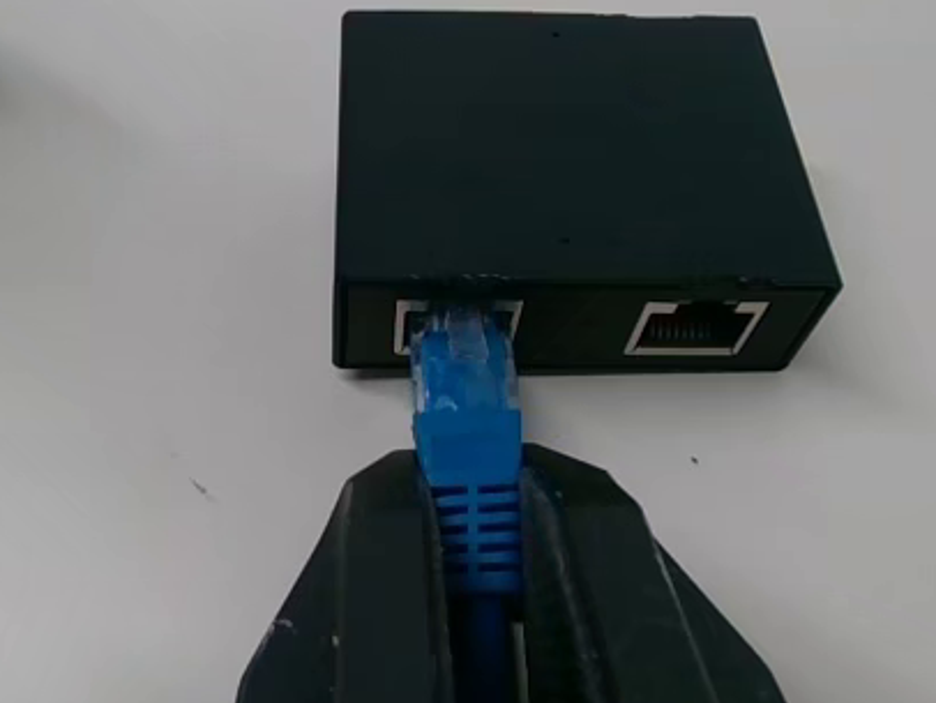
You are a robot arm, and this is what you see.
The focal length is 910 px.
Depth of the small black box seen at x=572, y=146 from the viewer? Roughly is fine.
About 11 centimeters
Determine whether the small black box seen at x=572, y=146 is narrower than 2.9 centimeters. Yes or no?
No
